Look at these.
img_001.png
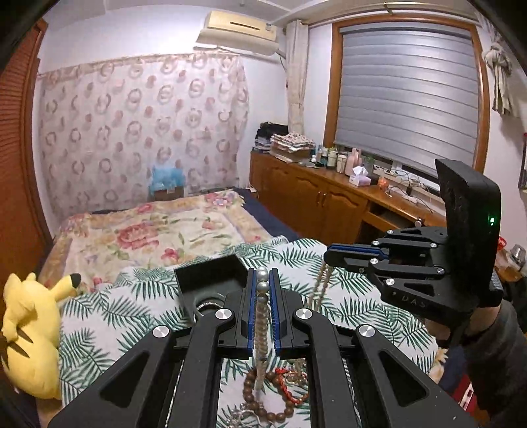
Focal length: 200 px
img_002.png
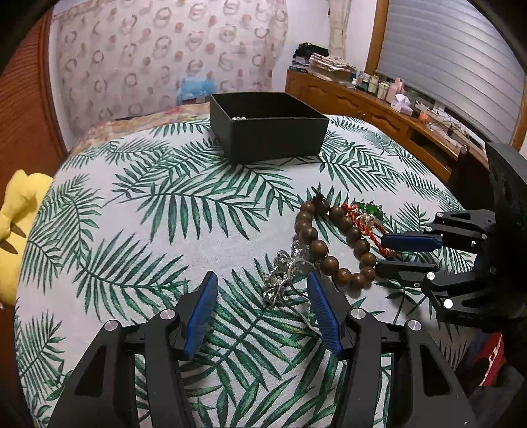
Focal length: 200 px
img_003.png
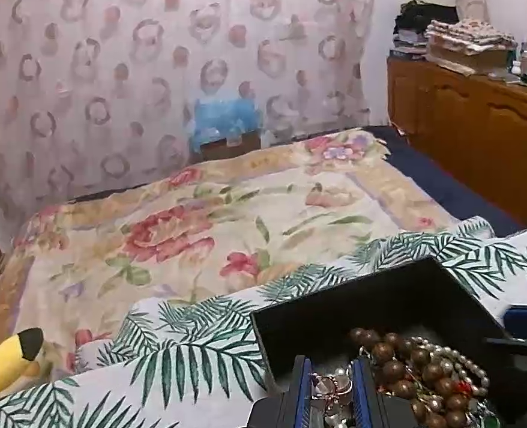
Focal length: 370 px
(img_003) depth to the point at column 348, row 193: 40.9 in.
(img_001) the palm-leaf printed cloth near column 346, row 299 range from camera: 15.2 in.
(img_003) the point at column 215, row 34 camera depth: 69.5 in.
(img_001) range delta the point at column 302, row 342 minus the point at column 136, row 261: -28.9 in.
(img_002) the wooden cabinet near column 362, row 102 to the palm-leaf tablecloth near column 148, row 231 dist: 61.9 in.
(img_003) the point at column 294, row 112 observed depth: 79.2 in.
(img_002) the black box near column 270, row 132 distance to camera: 8.2 in.
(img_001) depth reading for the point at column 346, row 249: 7.0 in.
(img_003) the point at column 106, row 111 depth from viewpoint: 69.8 in.
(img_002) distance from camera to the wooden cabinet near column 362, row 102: 45.4 in.
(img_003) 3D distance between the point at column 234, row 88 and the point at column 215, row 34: 12.6 in.
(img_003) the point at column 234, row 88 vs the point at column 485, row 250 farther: The point at column 234, row 88.
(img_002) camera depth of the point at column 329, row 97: 55.9 in.
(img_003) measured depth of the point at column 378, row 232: 33.1 in.
